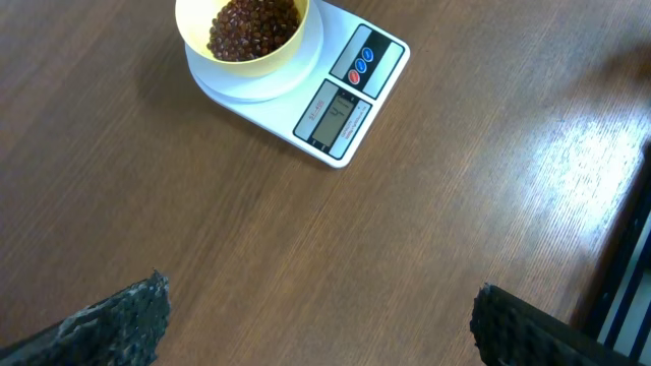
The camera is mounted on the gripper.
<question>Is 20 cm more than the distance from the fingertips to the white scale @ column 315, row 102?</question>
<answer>No</answer>
